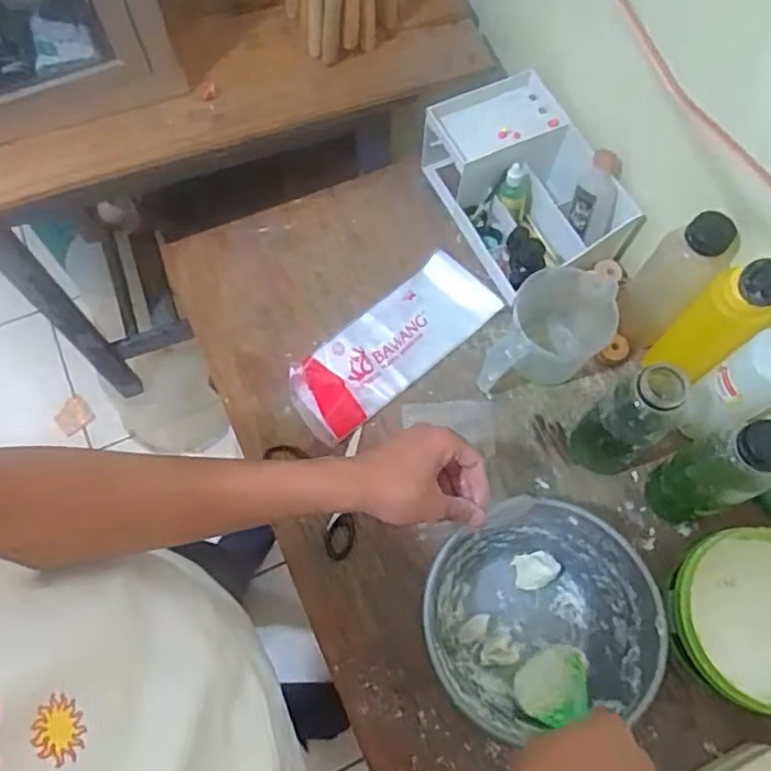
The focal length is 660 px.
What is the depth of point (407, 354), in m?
0.74
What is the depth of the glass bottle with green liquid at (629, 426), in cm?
62.2
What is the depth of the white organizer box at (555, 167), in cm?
78.1
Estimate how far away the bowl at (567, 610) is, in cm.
60.4
